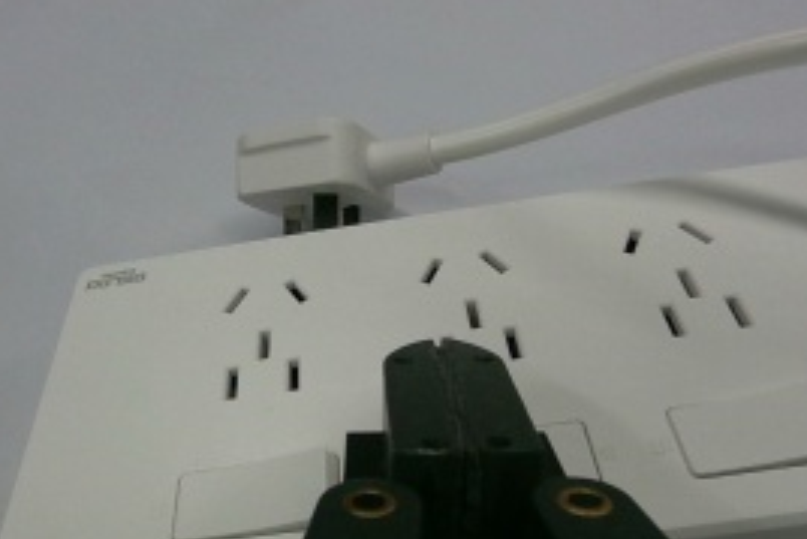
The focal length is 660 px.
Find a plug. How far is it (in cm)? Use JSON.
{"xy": [317, 170], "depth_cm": 15.8}
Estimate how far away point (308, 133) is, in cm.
15.9
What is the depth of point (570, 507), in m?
0.068
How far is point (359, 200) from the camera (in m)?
0.169
